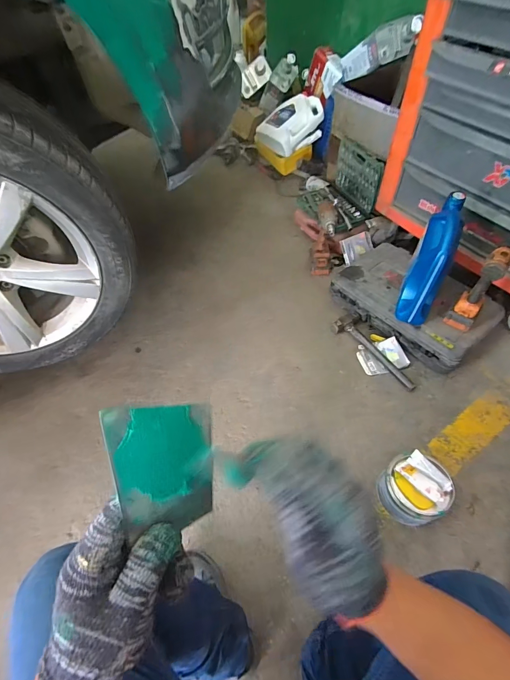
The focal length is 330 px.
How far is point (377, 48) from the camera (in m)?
1.165
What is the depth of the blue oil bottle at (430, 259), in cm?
97.9
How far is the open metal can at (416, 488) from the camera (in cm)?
81.4
